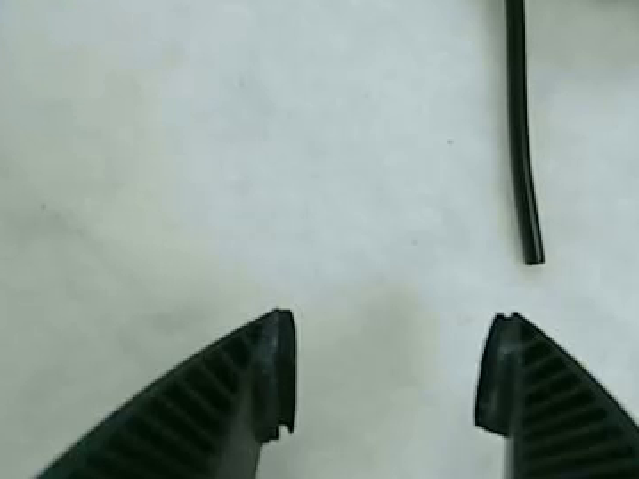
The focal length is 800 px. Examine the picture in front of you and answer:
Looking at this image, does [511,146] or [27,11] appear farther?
[27,11]

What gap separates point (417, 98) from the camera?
15.5 cm

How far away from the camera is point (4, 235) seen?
0.579ft

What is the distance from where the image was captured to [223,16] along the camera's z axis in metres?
0.166

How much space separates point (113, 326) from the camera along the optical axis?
17.0 cm

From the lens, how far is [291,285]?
0.528 ft

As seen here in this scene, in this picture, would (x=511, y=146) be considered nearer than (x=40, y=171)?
Yes

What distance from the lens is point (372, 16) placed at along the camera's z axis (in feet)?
0.518

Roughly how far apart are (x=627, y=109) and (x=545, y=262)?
0.104ft

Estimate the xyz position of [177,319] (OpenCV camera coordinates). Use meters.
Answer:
(-0.029, 0.017, 0.167)

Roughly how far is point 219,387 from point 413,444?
5.5 cm

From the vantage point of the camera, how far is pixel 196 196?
0.166 meters

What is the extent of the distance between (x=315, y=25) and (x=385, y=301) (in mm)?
57

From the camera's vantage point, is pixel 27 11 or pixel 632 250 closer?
pixel 632 250

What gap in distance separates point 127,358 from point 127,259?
21 millimetres

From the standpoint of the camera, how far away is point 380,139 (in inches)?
6.18

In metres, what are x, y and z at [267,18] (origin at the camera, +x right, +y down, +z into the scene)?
(-0.010, -0.045, 0.163)

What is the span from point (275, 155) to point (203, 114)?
18mm

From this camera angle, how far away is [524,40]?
149mm

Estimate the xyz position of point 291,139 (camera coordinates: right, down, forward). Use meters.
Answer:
(-0.006, -0.020, 0.162)
